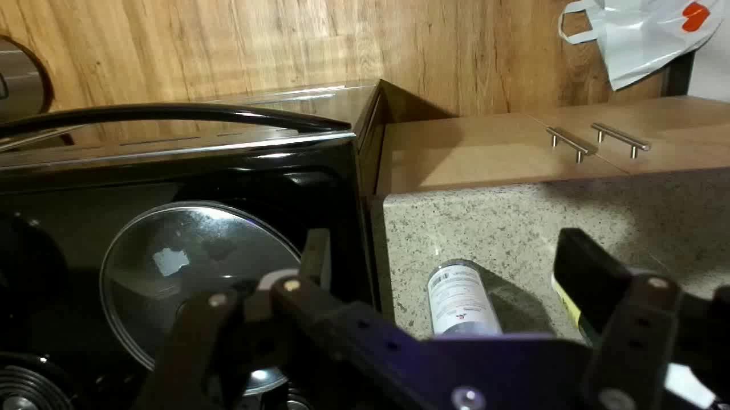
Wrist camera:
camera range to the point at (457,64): 129 centimeters.
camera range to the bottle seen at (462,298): 49 centimeters.
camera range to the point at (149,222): 46 centimeters.
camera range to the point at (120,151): 57 centimeters.
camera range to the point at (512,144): 82 centimeters.
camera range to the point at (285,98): 120 centimeters.
